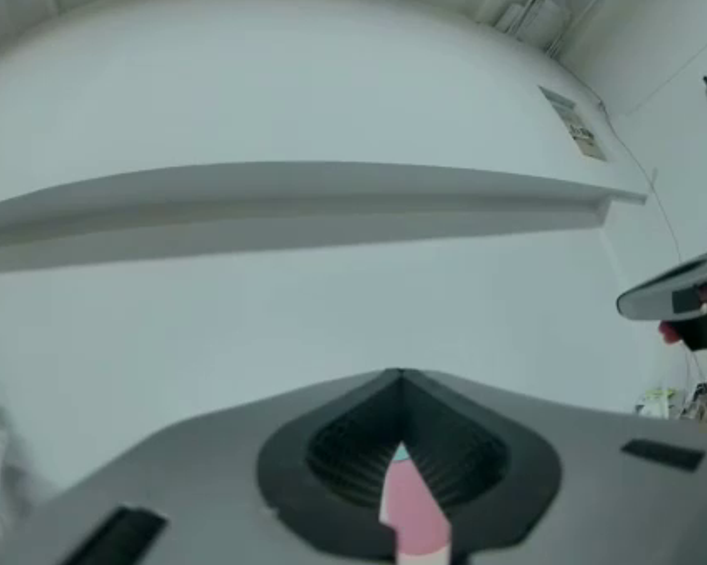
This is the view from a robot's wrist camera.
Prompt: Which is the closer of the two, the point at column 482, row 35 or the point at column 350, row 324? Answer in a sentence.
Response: From the camera's viewpoint, the closer of the point at column 482, row 35 and the point at column 350, row 324 is the point at column 350, row 324.

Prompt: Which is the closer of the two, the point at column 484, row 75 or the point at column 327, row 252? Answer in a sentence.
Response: From the camera's viewpoint, the closer of the point at column 484, row 75 and the point at column 327, row 252 is the point at column 327, row 252.

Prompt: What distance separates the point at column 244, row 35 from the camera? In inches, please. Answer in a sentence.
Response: The distance from the camera to the point at column 244, row 35 is 25.0 in.

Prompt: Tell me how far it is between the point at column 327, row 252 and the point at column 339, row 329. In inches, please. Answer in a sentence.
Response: Going straight from the point at column 327, row 252 to the point at column 339, row 329 covers 7.8 in.

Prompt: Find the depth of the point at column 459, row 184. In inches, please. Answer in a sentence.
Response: The camera sees the point at column 459, row 184 at a depth of 27.5 in.

